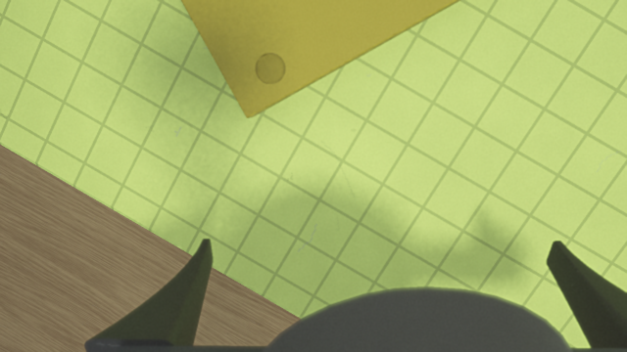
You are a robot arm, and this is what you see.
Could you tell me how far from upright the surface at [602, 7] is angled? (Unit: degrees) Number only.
90

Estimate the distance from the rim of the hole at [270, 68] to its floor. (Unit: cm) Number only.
0.4

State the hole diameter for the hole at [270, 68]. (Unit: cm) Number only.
1.2

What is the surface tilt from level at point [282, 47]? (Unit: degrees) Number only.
0

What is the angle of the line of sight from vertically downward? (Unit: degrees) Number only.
11

